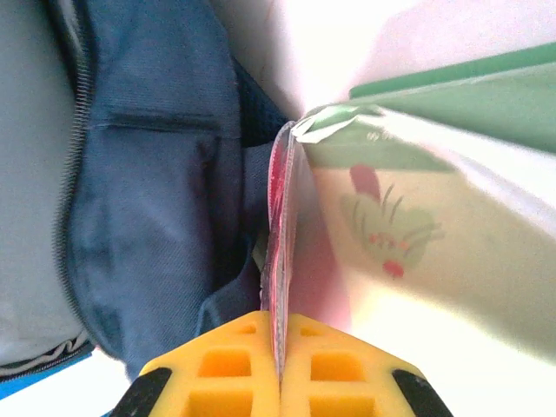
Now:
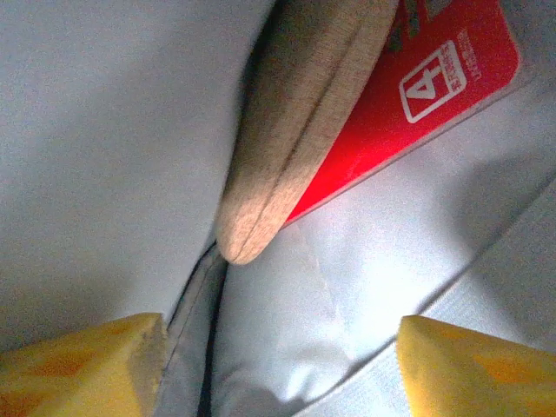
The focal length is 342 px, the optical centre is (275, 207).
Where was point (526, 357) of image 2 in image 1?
on the gripper
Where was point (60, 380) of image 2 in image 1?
on the gripper
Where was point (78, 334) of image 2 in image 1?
on the gripper
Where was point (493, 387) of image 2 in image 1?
on the gripper
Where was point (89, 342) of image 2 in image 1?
on the gripper
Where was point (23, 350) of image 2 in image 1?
on the gripper
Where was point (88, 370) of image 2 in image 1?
on the gripper
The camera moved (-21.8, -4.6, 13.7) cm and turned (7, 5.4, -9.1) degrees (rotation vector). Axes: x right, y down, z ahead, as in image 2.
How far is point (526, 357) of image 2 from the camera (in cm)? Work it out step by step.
Same point in image 1: it moves with the camera, so can't triangulate
Depth by eye: about 6.8 cm
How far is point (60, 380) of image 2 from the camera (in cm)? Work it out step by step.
Same point in image 1: it moves with the camera, so can't triangulate
Depth by eye: about 6.0 cm
